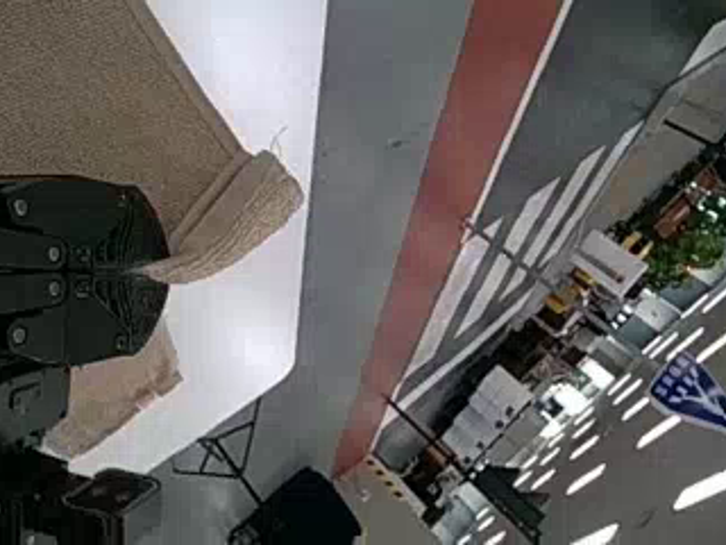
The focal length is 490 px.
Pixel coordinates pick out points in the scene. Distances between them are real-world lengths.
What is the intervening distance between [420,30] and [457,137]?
2.929 feet

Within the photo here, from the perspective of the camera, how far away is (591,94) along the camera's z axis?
3.881 meters

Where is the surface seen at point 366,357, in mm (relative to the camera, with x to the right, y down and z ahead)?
(20, 718, 4165)

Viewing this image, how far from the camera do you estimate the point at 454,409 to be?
9214mm

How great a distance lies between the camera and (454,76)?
7.708ft

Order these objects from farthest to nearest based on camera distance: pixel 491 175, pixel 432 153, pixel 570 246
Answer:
pixel 570 246
pixel 491 175
pixel 432 153

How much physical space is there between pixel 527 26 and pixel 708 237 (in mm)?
9800

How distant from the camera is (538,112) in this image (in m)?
3.381

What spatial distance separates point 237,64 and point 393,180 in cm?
219.4

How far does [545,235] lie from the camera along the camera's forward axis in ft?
18.910

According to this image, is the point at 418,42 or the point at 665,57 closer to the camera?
the point at 418,42

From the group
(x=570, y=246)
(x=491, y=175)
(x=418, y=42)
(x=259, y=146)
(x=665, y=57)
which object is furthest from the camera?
(x=570, y=246)

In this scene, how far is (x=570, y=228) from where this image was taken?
21.294 feet

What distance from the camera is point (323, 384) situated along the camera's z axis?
3.858 metres

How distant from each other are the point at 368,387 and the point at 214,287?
4.363 meters

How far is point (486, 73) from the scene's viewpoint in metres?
2.548

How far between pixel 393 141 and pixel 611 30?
2.089 meters

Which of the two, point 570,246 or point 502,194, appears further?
point 570,246

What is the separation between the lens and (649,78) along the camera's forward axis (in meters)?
4.783

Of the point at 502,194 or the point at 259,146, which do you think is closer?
the point at 259,146

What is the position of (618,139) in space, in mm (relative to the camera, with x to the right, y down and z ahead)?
(2716, -1421, 5386)

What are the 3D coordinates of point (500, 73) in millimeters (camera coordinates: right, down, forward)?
(727, -1061, 2657)

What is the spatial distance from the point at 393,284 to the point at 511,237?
1.813m
